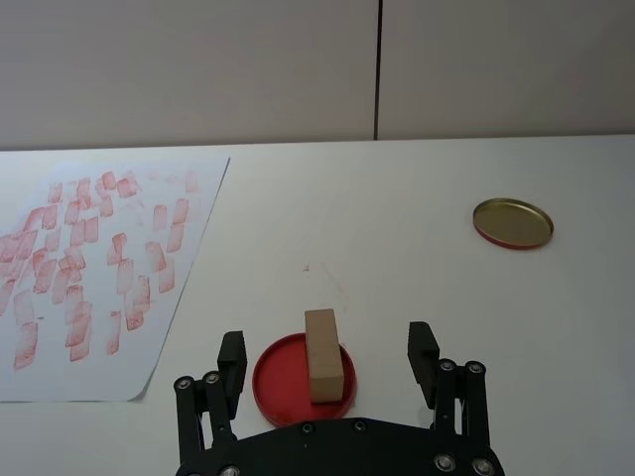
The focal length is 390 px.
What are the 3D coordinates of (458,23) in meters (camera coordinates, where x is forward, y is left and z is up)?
(0.391, -0.145, 0.218)

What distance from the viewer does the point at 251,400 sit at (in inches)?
9.60

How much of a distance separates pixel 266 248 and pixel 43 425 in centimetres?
19.8

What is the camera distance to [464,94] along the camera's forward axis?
1.446 feet

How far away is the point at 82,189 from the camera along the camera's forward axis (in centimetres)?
43.1

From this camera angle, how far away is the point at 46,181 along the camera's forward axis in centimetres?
44.5

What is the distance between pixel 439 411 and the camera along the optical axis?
0.13 metres

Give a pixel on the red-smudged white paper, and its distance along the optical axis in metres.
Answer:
[193, 198], 0.408 metres

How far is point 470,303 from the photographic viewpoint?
29.2 centimetres

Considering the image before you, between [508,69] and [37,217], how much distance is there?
1.708 ft

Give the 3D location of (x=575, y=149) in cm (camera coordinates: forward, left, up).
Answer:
(43.9, -29.6, 10.1)

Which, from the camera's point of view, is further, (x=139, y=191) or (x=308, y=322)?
(x=139, y=191)

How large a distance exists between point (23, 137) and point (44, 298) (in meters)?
0.30

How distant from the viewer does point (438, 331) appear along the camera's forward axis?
0.901 ft

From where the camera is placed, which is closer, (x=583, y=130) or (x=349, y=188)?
(x=349, y=188)

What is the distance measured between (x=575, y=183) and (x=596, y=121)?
11.9 cm

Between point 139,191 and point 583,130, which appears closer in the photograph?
point 139,191

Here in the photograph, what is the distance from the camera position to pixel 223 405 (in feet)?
0.45
